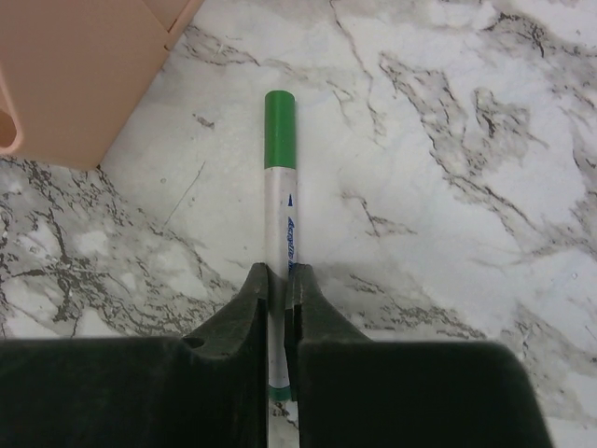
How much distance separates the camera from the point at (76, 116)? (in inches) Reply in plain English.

In camera coordinates, the point at (76, 116) has a depth of 5.1 in.

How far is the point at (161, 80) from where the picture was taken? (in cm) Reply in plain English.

The point at (161, 80) is at a depth of 15.8 cm.

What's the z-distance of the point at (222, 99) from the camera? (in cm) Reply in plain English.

The depth of the point at (222, 99) is 15.6 cm.

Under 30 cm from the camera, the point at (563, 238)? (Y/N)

Y

